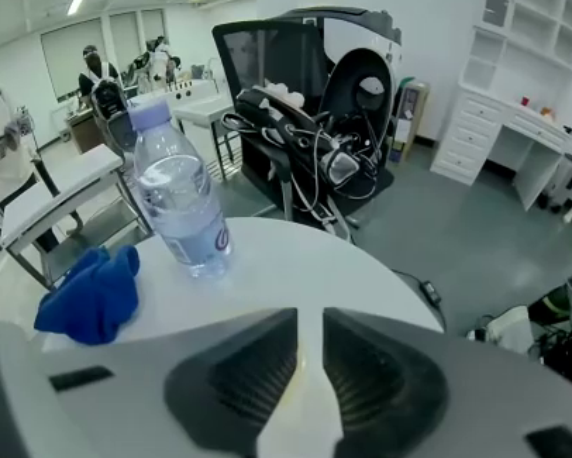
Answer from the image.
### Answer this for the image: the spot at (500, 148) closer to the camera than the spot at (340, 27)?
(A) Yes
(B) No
B

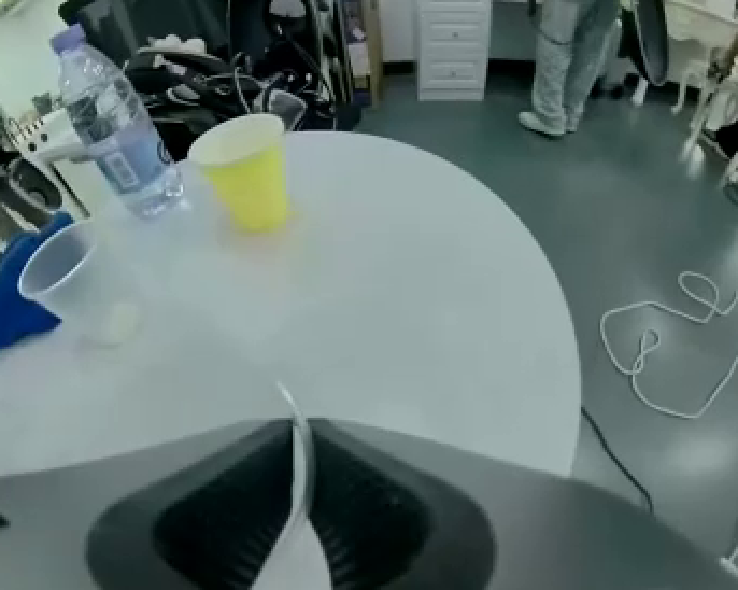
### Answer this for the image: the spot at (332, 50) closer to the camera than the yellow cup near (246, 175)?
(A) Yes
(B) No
B

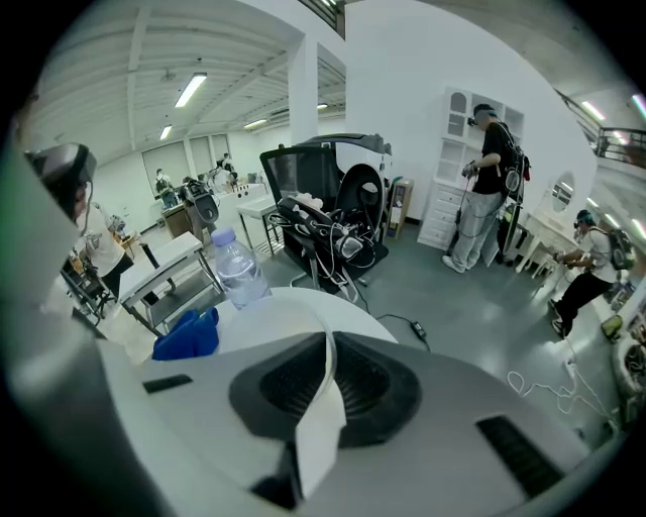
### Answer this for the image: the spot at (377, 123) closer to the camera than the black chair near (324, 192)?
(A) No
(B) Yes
A

